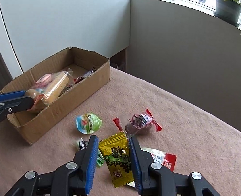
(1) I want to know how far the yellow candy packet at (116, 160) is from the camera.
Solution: Approximately 109mm.
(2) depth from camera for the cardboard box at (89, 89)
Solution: Approximately 291mm.
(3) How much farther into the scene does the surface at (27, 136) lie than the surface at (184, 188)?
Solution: The surface at (27, 136) is 132mm farther back.
